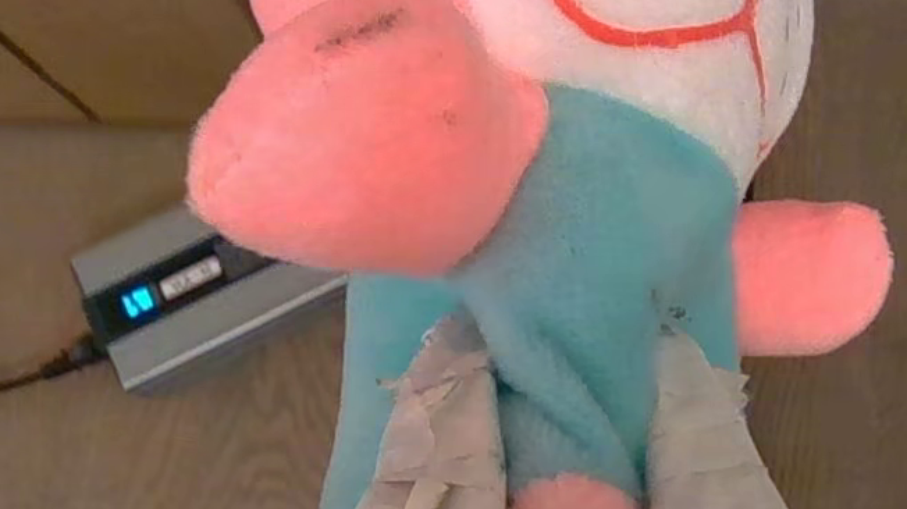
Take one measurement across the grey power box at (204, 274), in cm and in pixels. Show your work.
Physical size ≈ 10.6 cm
Edges: (171, 210), (242, 347)
Size in the image = √((242 - 171)² + (347 - 210)²) = 154 px
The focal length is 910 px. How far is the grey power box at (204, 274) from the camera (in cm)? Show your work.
Distance = focal length × physical size / size in the image = 910 × 10.6 / 154 = 62.6 cm
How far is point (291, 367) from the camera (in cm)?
65.6
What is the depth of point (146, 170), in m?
0.680
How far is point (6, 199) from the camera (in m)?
0.684
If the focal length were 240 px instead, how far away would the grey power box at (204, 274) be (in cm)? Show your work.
Distance = focal length × physical size / size in the image = 240 × 10.6 / 154 = 16.5 cm
